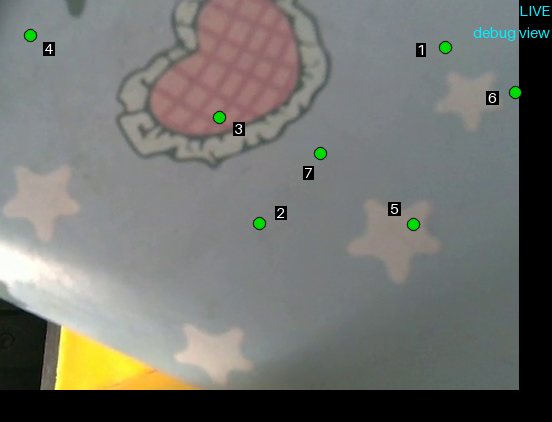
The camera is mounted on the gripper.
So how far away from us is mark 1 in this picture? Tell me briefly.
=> The distance between the lens and mark 1 is 5.2 cm.
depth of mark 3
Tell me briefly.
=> The distance between the lens and mark 3 is 5.3 cm.
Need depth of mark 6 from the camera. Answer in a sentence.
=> The distance between the camera and mark 6 comes out to 5.1 cm.
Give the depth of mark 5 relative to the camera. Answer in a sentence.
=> The distance between the camera and mark 5 comes out to 5.2 cm.
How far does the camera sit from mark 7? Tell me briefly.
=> Along the camera's viewing axis, mark 7 is 5.3 cm out.
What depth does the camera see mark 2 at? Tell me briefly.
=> The z-distance from the camera to mark 2 is 5.3 cm.
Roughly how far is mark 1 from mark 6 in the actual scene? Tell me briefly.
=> The 3D distance between mark 1 and mark 6 comes to 0.9 cm.
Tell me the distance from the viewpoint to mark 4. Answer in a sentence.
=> Seen from the camera, mark 4 lies at a depth of 5.4 cm.
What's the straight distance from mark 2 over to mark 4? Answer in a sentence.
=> Mark 4 lies at a distance from mark 2 of about 3.7 cm.
